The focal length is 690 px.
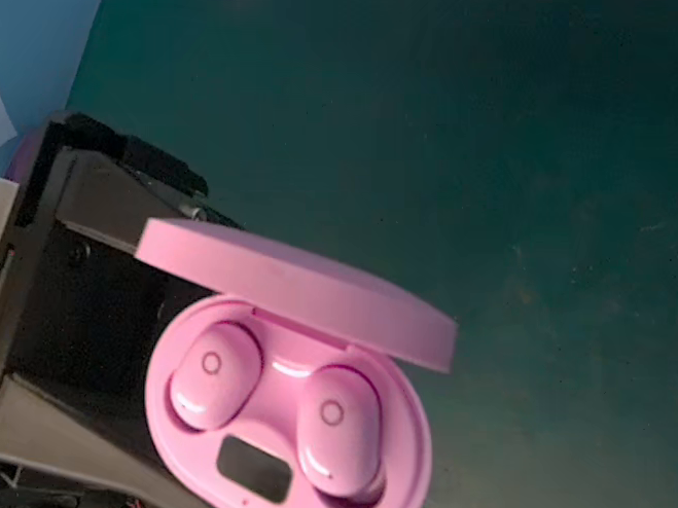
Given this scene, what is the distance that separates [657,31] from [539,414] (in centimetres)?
20.3

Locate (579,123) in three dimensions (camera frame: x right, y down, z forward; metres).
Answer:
(0.125, -0.072, 0.453)

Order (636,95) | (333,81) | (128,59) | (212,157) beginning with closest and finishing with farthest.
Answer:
(636,95)
(333,81)
(212,157)
(128,59)

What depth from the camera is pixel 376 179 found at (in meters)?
0.510

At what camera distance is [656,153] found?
0.433 m

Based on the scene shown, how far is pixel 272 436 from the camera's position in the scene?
14.0cm

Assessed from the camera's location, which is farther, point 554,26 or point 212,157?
point 212,157

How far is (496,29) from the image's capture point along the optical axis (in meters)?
0.483

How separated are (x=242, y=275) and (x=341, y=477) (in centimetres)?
4.0

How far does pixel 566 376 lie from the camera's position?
0.439 metres

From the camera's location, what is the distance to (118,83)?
0.670 metres

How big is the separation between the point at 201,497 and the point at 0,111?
0.684 m

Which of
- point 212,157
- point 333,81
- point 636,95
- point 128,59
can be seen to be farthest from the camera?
point 128,59

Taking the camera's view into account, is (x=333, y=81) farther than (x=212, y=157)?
No

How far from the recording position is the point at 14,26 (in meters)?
0.668

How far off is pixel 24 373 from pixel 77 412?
22 mm

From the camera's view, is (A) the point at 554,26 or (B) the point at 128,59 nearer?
(A) the point at 554,26

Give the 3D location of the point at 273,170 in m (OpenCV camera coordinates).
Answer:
(-0.055, -0.063, 0.555)

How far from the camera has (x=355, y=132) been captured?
0.523 m

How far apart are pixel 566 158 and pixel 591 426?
5.33 inches

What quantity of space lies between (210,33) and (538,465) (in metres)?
0.398

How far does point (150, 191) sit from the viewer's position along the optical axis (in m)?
0.170

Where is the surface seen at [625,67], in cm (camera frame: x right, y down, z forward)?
(14.6, -9.9, 44.6)
